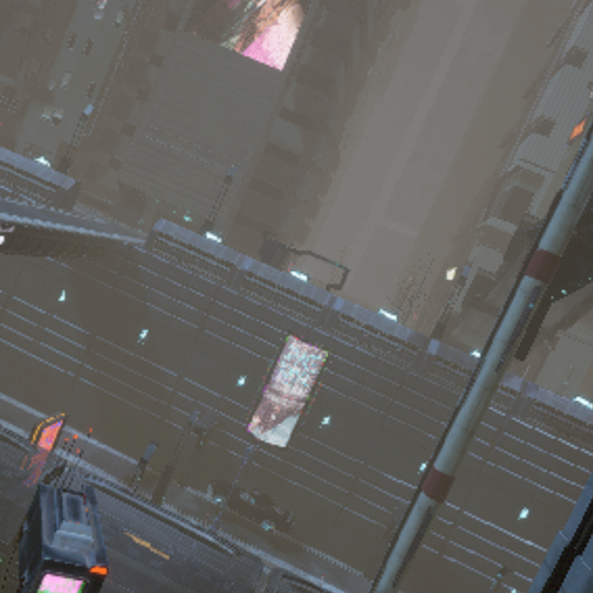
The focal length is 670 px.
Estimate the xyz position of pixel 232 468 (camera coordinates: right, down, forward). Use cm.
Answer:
(-394, 1042, 3986)

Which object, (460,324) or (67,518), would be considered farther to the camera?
(460,324)

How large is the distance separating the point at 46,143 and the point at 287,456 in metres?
32.7

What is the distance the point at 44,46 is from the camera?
5640cm

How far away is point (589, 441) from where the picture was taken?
126ft

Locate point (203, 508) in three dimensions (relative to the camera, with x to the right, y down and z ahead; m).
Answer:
(-5.44, 12.22, 37.93)

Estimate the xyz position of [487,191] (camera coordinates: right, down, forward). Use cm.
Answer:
(1902, -1052, 6874)

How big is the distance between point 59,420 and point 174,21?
38.0 m

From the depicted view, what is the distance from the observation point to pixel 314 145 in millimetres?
52893

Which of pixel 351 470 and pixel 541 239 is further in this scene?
pixel 351 470

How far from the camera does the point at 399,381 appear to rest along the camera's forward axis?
3859cm

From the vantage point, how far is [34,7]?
53786 mm

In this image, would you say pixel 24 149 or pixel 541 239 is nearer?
pixel 541 239

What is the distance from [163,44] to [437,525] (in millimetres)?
41325

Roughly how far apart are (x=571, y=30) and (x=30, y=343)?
176 ft

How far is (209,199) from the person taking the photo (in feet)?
166

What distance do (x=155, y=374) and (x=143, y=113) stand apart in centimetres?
2197

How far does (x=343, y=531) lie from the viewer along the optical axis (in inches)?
1547

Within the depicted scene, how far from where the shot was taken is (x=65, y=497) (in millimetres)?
12304

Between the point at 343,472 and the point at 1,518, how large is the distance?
67.6 feet

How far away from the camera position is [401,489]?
38.7m

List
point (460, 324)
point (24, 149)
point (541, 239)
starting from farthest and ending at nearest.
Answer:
1. point (24, 149)
2. point (460, 324)
3. point (541, 239)

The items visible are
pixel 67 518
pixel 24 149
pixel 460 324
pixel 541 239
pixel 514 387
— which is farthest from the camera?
pixel 24 149
